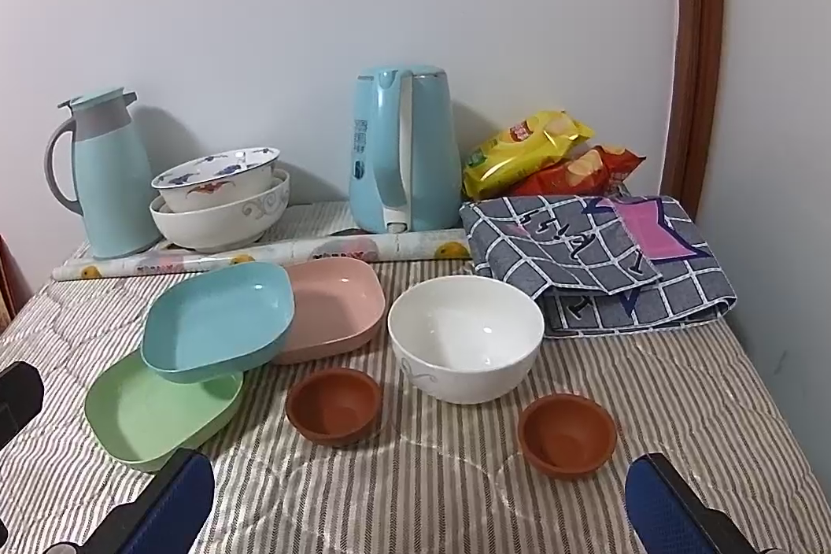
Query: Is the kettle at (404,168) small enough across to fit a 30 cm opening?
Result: Yep.
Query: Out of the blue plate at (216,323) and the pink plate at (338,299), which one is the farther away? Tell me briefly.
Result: It's the pink plate.
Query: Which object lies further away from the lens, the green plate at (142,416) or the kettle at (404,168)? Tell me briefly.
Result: Looks like the kettle.
